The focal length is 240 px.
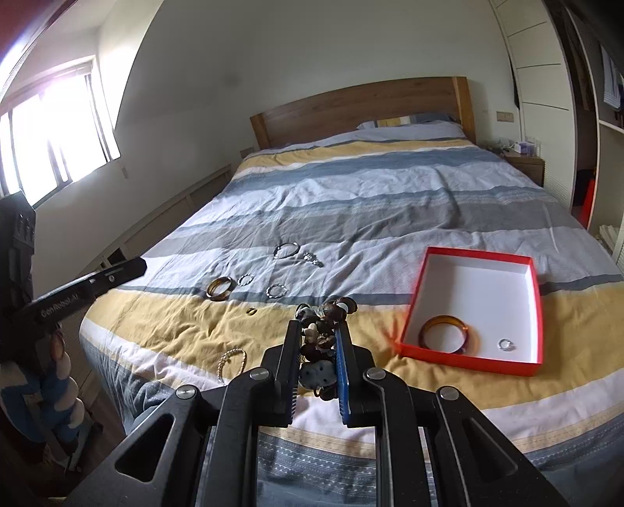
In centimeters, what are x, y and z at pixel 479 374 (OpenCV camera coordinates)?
(20.7, 13.9, 23.4)

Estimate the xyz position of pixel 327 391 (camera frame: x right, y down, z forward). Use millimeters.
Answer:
(4, 59, 102)

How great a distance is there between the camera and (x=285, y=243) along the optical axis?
2.068 feet

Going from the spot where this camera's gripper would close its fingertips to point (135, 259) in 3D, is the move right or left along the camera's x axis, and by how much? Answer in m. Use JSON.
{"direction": "left", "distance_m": 0.161}

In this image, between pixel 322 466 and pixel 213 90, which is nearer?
pixel 322 466

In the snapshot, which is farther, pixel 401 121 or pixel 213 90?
pixel 213 90

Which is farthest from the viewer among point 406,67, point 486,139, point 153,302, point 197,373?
point 486,139

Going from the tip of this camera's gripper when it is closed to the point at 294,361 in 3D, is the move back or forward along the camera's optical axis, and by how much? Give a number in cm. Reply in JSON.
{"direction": "back", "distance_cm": 4.3}

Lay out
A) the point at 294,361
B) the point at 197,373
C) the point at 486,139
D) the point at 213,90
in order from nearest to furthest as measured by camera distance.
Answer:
1. the point at 294,361
2. the point at 197,373
3. the point at 486,139
4. the point at 213,90

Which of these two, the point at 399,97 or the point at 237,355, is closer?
the point at 237,355

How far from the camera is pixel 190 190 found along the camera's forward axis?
5.901 feet

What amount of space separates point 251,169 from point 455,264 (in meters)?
1.536

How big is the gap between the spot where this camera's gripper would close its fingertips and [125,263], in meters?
0.173

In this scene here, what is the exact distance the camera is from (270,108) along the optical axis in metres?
1.761

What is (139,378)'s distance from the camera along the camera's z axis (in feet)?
1.146

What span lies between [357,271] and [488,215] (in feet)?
1.225

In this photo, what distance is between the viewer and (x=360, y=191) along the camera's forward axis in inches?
31.91

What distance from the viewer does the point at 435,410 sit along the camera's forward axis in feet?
0.198

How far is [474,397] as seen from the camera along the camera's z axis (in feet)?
0.699

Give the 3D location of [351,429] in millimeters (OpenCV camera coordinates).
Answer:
(39, 189, 229)

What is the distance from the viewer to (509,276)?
0.325 metres

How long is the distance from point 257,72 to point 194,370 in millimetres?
2259

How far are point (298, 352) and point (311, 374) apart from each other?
0.69 inches

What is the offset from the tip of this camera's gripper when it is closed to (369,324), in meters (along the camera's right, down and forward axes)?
(0.078, 0.053, 0.228)

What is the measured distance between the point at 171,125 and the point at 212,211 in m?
1.174

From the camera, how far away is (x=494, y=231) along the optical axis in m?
0.427

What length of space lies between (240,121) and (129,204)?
1.276 meters
